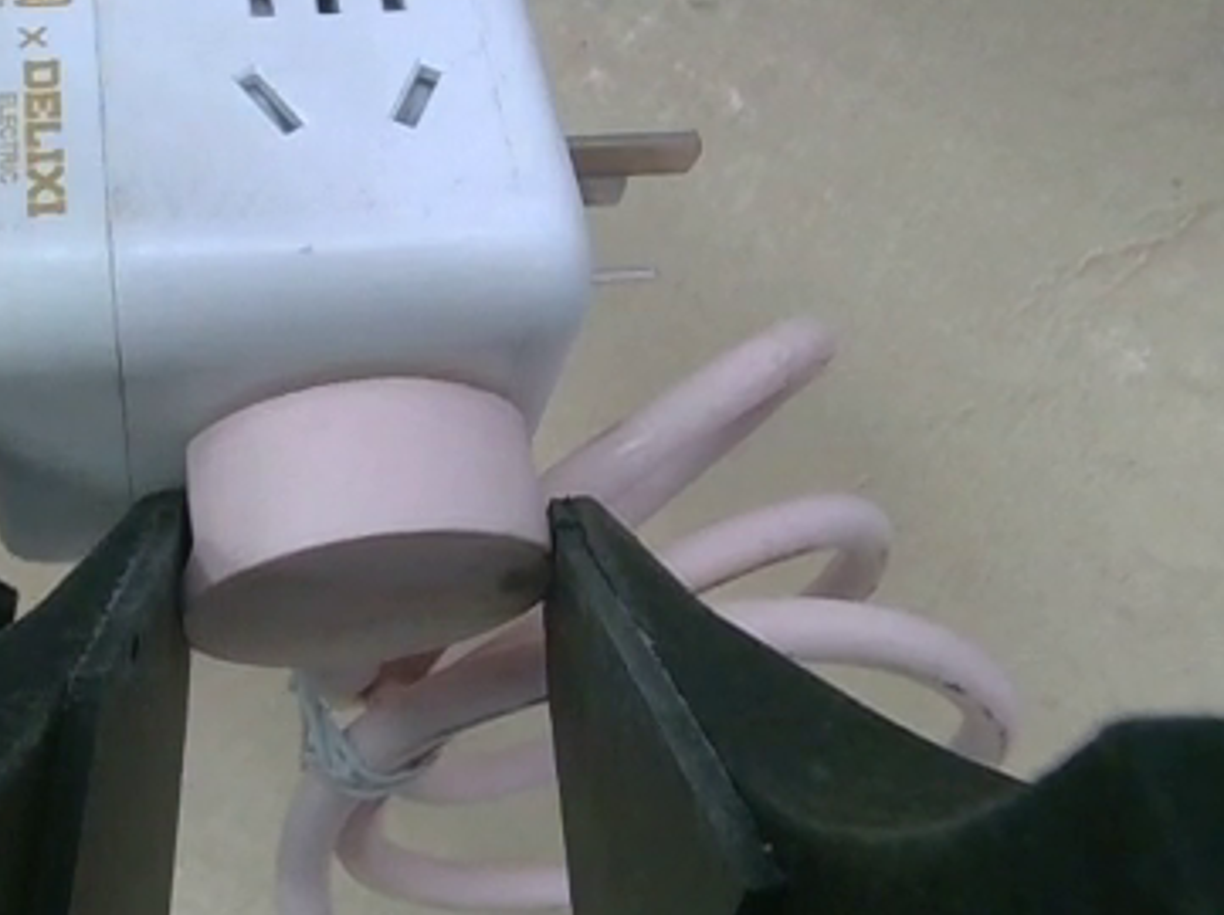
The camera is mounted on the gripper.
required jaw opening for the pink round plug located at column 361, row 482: 1.2 in
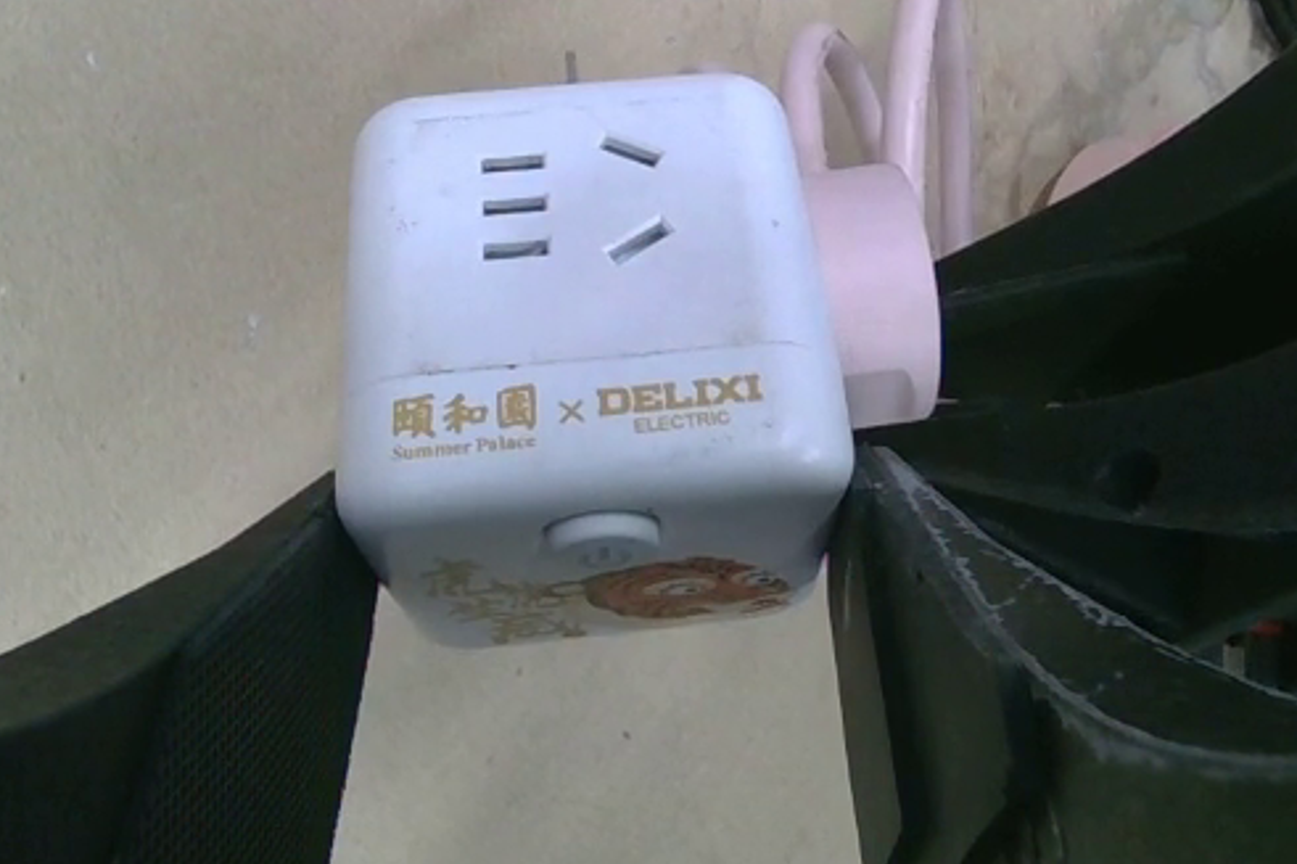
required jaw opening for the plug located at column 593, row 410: 2.1 in
